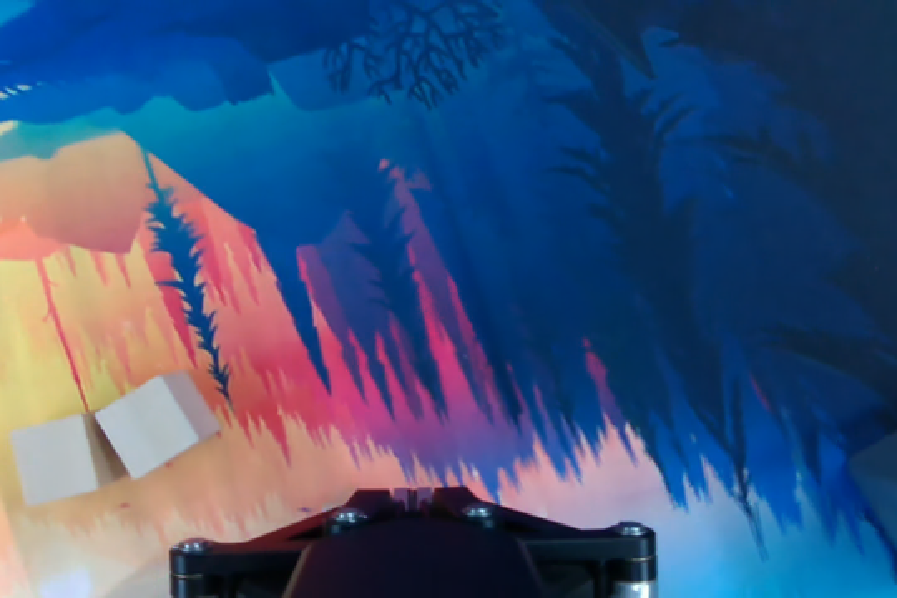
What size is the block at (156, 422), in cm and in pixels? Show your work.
Real size ≈ 3.9 cm
Opposite edges: (115, 447), (202, 395)
Size in pixels = √((202 - 115)² + (447 - 395)²) = 101 px
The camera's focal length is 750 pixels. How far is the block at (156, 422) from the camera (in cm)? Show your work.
Depth = focal length · real size / size in pixels = 750 · 3.9 / 101 = 29.0 cm
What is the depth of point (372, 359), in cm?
31.9
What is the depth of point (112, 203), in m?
0.325
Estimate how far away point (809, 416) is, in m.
0.311
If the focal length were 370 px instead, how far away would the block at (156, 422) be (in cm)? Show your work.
Depth = focal length · real size / size in pixels = 370 · 3.9 / 101 = 14.3 cm
